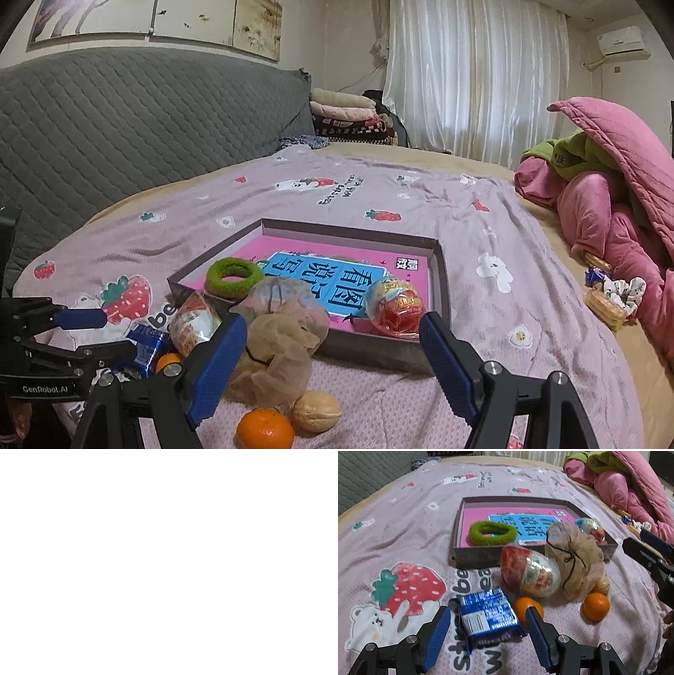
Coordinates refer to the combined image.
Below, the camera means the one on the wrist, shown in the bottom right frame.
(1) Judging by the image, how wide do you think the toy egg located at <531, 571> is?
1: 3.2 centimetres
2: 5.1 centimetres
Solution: 2: 5.1 centimetres
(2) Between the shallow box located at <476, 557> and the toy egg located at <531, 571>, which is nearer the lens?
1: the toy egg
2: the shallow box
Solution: 1: the toy egg
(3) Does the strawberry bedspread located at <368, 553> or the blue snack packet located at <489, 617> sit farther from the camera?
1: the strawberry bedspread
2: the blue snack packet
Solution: 1: the strawberry bedspread
